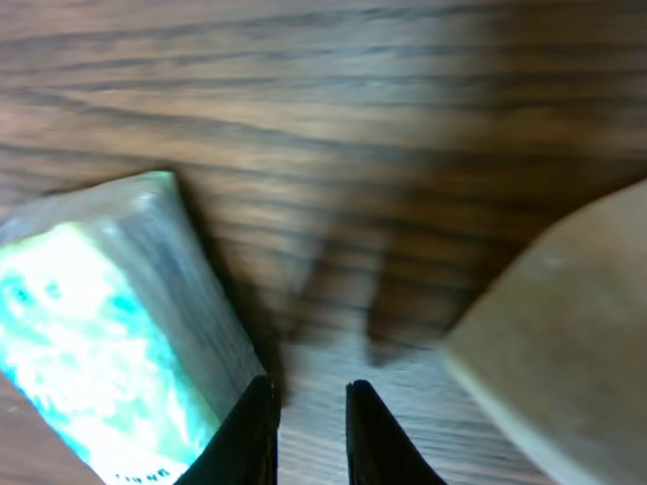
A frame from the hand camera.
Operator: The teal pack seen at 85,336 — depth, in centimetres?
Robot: Around 8.8 cm.
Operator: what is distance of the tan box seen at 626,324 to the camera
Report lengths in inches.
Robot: Depth: 3.1 in.
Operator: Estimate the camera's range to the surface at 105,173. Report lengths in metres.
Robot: Estimated at 0.096 m.
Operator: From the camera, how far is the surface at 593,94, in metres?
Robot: Somewhere near 0.065 m.
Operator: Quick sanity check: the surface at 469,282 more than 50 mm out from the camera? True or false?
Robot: True
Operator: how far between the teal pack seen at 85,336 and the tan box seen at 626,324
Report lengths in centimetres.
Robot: 10.4 cm or so.
